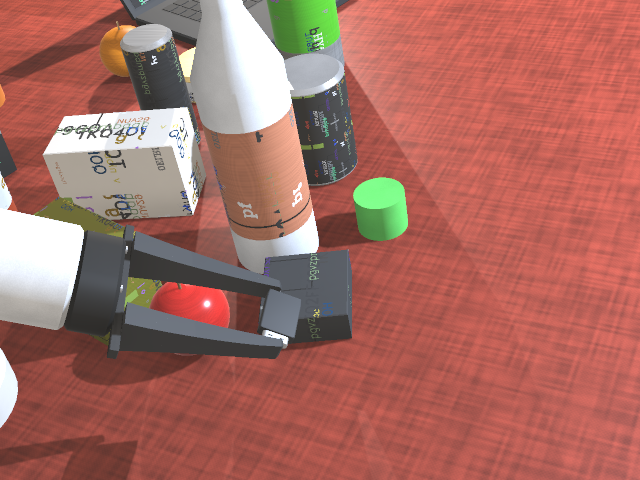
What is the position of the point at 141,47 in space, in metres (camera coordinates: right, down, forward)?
(-0.175, -0.188, 0.916)

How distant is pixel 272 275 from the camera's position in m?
0.79

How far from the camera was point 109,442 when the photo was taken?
711 millimetres

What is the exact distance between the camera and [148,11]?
49.82 inches

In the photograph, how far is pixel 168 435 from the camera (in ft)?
2.32

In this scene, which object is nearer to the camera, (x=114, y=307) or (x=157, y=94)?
(x=114, y=307)

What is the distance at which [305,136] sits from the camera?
2.891 ft

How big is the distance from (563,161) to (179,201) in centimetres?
37.0

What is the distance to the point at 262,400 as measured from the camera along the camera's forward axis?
0.72 meters

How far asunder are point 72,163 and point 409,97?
0.37 m

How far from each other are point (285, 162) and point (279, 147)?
0.02 metres

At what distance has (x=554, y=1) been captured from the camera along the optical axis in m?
1.14

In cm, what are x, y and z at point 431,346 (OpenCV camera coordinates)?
(8.8, 8.4, 73.7)

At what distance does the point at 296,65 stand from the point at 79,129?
22.0cm

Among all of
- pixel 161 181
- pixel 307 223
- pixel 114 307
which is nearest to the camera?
pixel 114 307

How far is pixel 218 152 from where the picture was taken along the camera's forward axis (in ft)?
2.49
